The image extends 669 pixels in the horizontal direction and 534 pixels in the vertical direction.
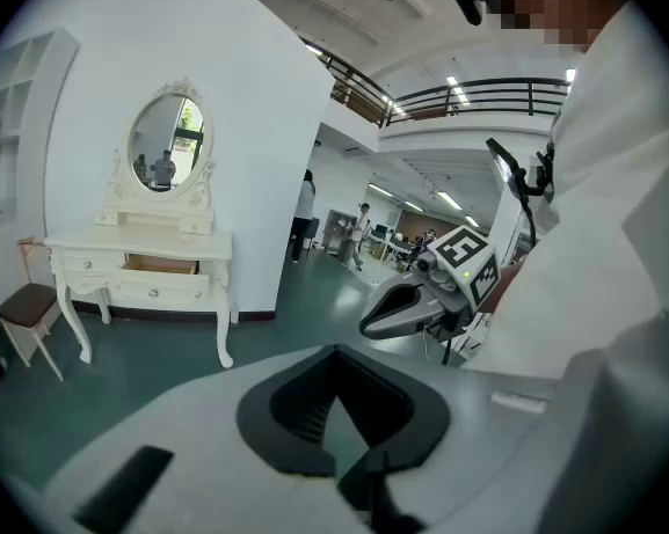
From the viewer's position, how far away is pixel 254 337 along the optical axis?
1.27 meters

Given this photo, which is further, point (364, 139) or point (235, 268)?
point (364, 139)

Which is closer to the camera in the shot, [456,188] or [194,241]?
[194,241]

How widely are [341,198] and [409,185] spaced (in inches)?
77.93

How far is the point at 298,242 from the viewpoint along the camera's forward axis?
2894mm

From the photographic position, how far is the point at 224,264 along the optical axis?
28.88 inches

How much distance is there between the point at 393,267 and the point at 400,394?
5.31m

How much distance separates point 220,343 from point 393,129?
12.268ft

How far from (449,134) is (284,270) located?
10.183 ft

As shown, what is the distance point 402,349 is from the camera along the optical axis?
1.80 m

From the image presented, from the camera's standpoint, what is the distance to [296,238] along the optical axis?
2.86 m

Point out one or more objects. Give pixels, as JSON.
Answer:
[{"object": "drawer", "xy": [160, 267]}, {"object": "table", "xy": [145, 248]}, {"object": "oval mirror", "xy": [165, 144]}]

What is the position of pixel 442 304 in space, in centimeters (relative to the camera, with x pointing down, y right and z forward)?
(4.5, 13.0, 19.1)

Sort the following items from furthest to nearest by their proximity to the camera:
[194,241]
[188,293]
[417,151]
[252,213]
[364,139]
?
[364,139], [417,151], [252,213], [194,241], [188,293]

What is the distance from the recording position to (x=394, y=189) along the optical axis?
183.28 inches

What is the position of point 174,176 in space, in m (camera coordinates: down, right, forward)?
(-0.533, -0.937, 0.732)

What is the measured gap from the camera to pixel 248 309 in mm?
1372

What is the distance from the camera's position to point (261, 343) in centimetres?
125.1
